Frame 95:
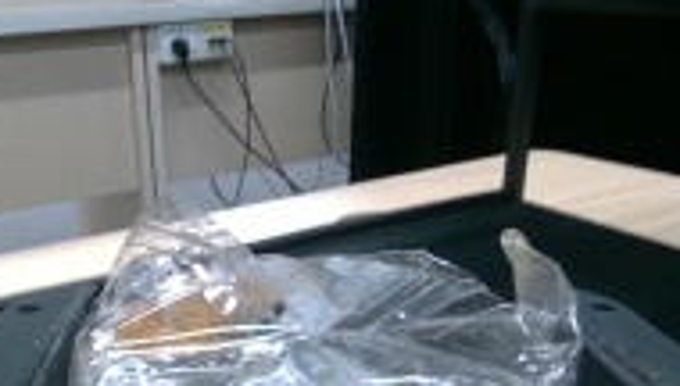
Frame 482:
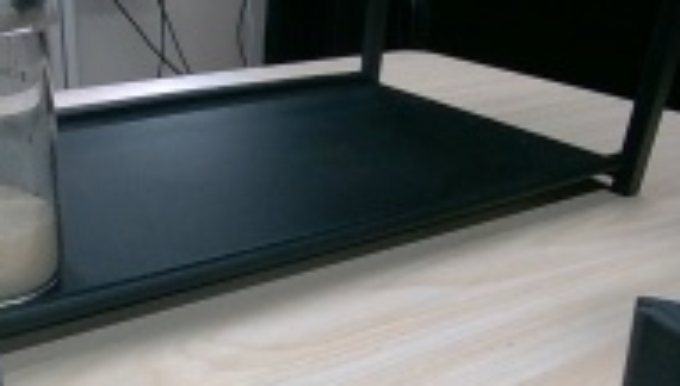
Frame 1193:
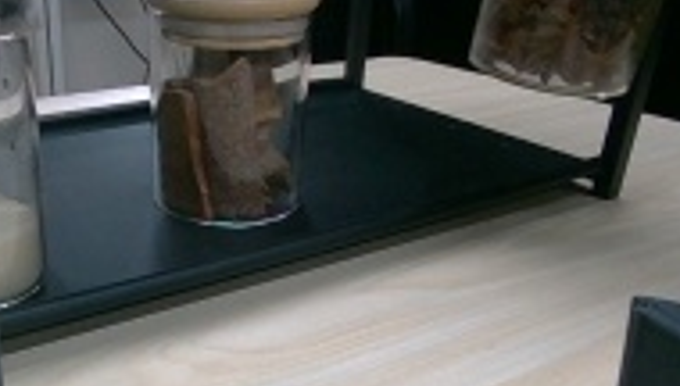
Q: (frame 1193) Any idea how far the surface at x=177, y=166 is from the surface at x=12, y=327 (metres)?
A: 0.11 metres
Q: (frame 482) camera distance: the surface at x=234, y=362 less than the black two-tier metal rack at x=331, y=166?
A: Yes.
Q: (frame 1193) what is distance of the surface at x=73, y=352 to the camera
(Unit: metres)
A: Estimated at 0.23 metres.
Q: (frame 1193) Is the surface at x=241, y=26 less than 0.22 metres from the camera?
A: No.
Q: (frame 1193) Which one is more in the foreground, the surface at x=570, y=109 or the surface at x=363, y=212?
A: The closer one is the surface at x=363, y=212.
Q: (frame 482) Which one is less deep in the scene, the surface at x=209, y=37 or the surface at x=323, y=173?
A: The surface at x=323, y=173.
